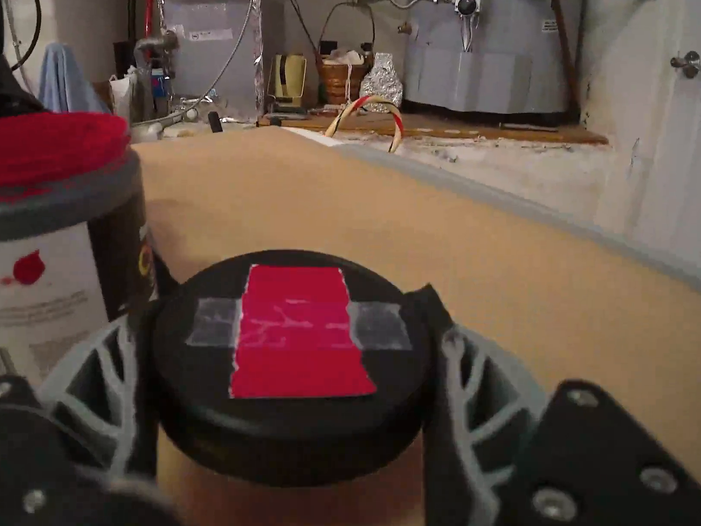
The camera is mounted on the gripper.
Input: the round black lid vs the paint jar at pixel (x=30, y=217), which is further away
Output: The paint jar
